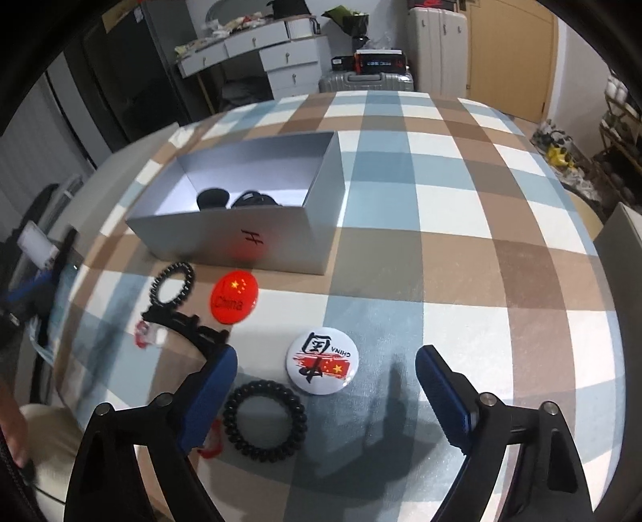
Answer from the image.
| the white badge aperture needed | 44 millimeters. |
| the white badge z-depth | 137 millimeters. |
